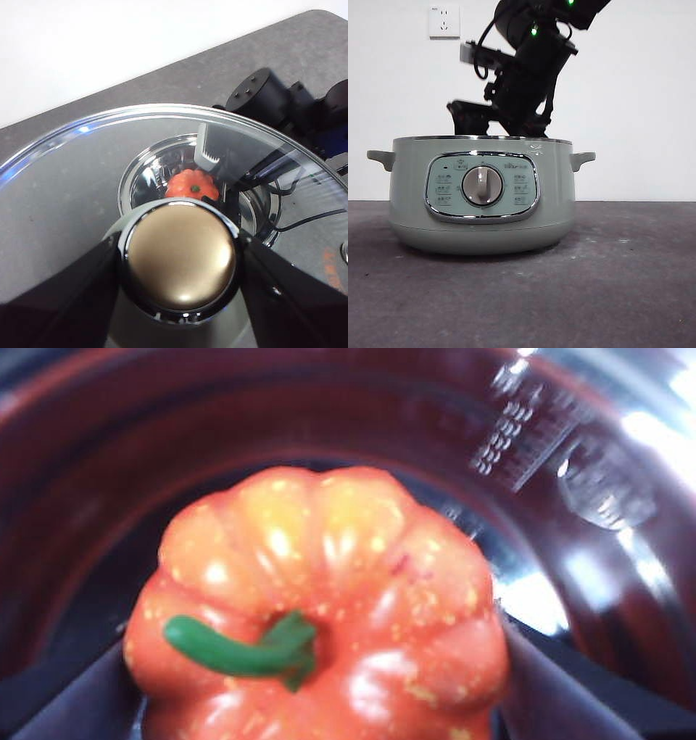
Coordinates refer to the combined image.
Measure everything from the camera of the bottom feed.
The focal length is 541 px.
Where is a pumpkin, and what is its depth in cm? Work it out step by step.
Pixel: (323, 627)
Edge pixels: (124, 637), (503, 637)
Span in the image = 503 - 124 = 379 px
True span ~ 7.6 cm
Depth = focal length * true span / span in the image = 541 * 7.6 / 379 = 10.8 cm
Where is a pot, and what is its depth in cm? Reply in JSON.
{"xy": [288, 361], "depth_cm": 16.9}
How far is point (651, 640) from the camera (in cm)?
15.3
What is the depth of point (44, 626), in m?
0.18
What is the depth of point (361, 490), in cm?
11.3
